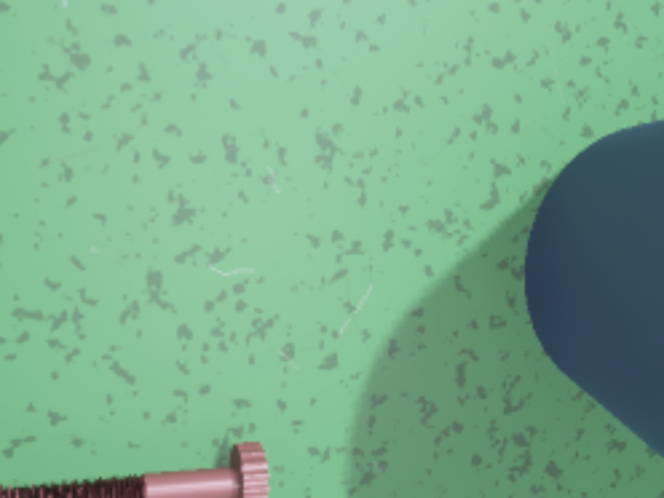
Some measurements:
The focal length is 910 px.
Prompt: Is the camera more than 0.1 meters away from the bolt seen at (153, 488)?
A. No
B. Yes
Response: B. Yes

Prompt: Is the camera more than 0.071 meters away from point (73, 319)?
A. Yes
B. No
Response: A. Yes

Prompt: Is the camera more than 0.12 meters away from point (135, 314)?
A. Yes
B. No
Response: A. Yes

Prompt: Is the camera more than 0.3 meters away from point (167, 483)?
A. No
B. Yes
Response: A. No

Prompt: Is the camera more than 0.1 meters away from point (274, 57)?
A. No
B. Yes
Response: B. Yes

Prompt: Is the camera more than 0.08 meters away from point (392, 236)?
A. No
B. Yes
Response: B. Yes

